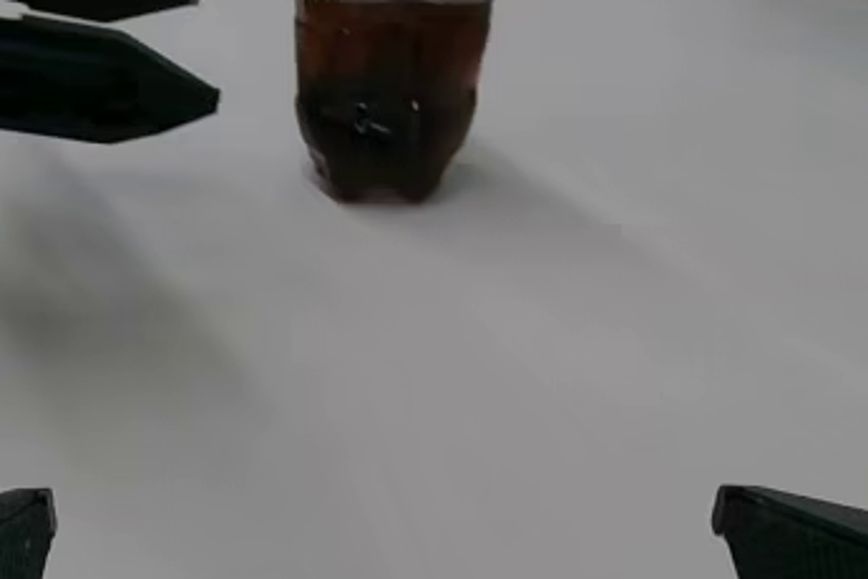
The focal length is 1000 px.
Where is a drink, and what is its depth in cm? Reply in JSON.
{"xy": [391, 54], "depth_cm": 33.8}
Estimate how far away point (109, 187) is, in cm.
37.6
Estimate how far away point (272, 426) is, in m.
0.283
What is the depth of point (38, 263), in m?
0.340
